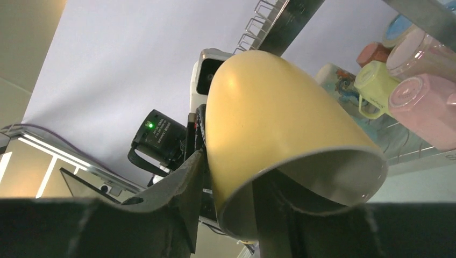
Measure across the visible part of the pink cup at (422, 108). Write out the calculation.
Actual size ≈ 8.7 cm
Opposite edges: (422, 74), (422, 137)
Size in the image = 137 - 74 = 63 px
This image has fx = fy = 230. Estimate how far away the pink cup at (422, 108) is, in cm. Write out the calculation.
Distance from the camera = focal length × actual size / size in the image = 230 × 8.7 / 63 = 31.8 cm
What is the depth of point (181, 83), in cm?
76.4
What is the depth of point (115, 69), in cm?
75.7
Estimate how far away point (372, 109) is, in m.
0.49
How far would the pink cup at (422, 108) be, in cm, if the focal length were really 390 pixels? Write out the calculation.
Distance from the camera = focal length × actual size / size in the image = 390 × 8.7 / 63 = 53.9 cm
